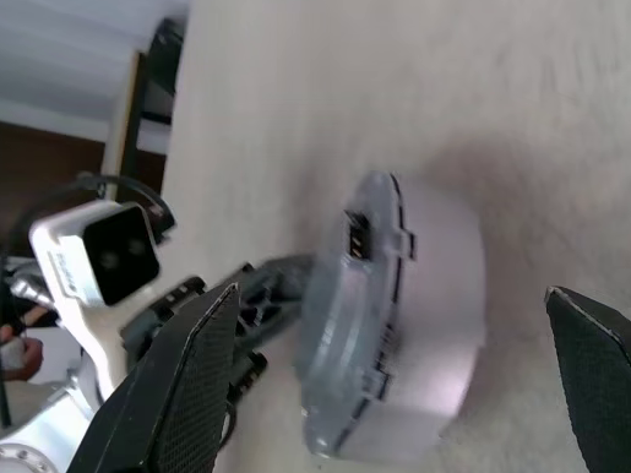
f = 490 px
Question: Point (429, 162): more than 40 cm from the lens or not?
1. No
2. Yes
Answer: 1. No

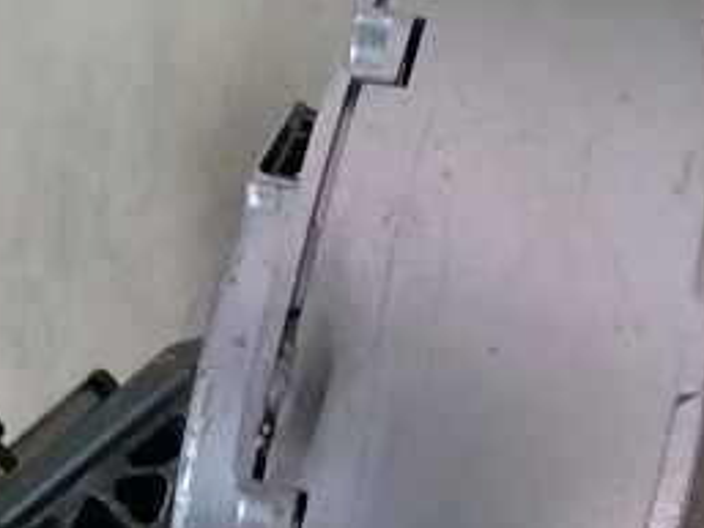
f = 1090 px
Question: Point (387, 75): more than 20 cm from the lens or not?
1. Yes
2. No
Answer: 2. No

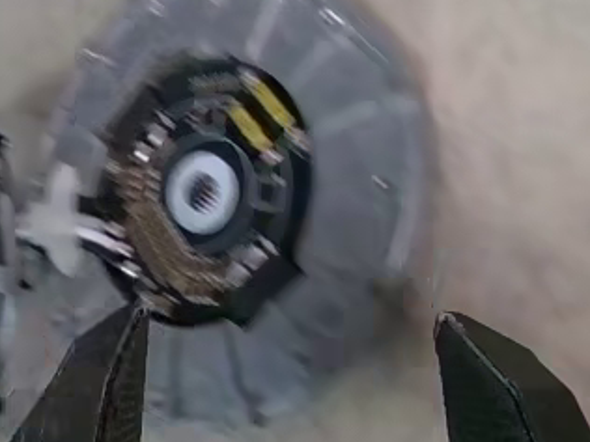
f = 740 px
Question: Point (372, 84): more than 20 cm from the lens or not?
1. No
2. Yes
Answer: 1. No

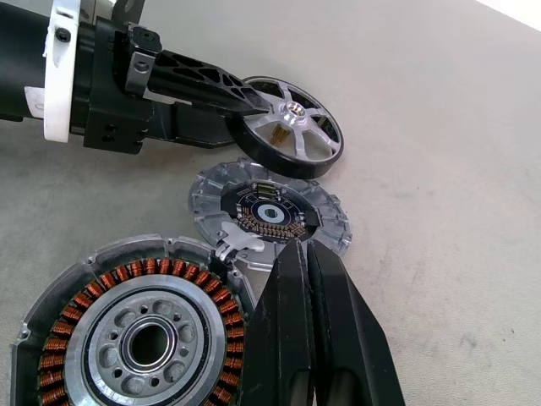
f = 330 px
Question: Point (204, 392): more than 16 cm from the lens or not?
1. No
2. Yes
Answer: 1. No

